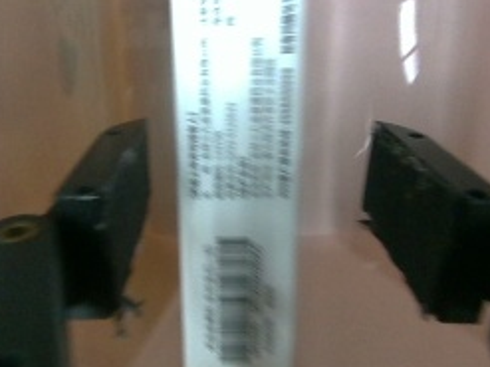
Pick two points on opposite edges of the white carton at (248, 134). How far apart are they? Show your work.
Actual size ≈ 2.3 cm
Edges: (177, 134), (300, 134)
Apparent size = 300 − 177 = 123 px
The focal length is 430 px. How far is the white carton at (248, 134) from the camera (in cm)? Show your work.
Distance from the camera = focal length × actual size ÷ apparent size = 430 × 2.3 ÷ 123 = 8.0 cm
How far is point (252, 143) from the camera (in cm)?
8.1
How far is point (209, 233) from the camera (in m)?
0.104
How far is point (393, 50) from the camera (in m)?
0.185
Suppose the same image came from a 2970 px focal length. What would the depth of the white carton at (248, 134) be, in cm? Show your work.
Distance from the camera = focal length × actual size ÷ apparent size = 2970 × 2.3 ÷ 123 = 55.5 cm
